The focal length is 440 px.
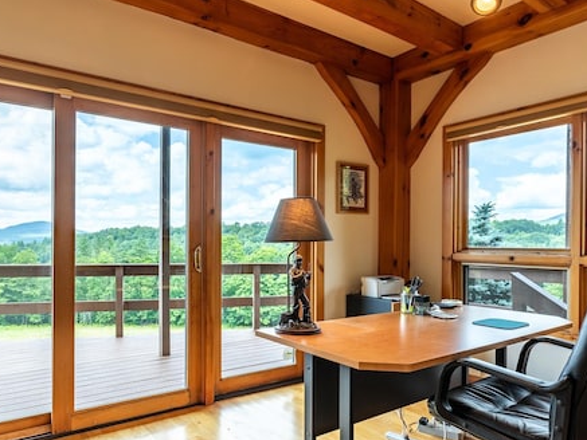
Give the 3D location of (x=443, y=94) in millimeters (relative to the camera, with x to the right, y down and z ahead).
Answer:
(1267, -1056, 3797)

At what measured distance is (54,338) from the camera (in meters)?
2.49

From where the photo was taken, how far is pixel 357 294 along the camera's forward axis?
3828 millimetres

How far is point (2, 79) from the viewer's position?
2.31 metres

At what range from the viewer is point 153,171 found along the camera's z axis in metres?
2.95

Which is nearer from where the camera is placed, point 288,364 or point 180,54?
point 180,54

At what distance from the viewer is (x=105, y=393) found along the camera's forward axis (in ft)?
8.88

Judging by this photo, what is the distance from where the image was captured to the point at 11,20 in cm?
236

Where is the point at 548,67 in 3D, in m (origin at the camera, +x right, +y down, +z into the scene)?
(1.79, -1.07, 3.19)

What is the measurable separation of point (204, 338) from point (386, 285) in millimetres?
1551

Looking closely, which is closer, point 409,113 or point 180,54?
point 180,54

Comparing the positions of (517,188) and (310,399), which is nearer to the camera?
(310,399)

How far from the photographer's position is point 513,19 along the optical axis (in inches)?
126

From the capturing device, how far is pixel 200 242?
3097 mm

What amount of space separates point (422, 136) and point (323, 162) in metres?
0.98

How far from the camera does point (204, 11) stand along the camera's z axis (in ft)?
9.33

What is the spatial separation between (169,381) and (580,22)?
3678mm

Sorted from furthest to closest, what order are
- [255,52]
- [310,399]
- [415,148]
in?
[415,148], [255,52], [310,399]

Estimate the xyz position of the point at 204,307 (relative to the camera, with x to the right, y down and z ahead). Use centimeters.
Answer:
(-63, 63, 308)

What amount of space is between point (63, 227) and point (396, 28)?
101 inches

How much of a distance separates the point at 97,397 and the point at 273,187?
6.40ft

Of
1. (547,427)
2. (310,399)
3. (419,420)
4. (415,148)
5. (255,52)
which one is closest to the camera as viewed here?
(547,427)

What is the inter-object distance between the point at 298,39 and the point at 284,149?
2.72ft
